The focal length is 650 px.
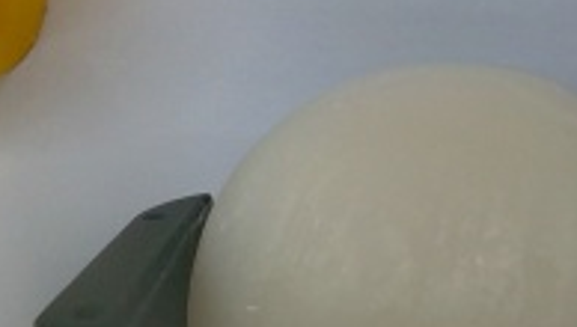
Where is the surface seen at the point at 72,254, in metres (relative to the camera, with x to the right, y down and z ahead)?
(-0.052, 0.023, 0.166)

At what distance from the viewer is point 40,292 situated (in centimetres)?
16.4

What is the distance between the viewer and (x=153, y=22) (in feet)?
0.632

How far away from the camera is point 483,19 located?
160mm

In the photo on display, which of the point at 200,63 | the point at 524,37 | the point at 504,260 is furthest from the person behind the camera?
the point at 200,63

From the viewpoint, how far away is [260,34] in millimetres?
179

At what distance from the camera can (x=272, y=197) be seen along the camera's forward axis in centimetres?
8.1

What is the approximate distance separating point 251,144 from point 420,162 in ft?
0.300

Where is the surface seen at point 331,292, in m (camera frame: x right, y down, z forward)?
(0.005, 0.015, 0.073)

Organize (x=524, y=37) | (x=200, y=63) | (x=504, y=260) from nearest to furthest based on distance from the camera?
(x=504, y=260) → (x=524, y=37) → (x=200, y=63)

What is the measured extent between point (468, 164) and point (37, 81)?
0.153m

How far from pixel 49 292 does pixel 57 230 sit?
0.053 feet

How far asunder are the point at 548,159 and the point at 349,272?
1.12 inches

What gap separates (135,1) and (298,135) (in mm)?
129

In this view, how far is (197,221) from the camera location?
0.305 feet

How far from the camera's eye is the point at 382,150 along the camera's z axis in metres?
0.079

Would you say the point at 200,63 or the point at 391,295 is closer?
the point at 391,295

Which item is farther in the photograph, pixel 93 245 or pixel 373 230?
pixel 93 245

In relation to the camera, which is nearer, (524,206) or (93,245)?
(524,206)

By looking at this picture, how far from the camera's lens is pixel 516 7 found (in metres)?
0.159

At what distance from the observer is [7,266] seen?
0.170 m

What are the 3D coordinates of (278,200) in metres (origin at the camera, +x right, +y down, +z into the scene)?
(-0.001, 0.005, 0.080)

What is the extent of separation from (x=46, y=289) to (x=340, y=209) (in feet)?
0.366
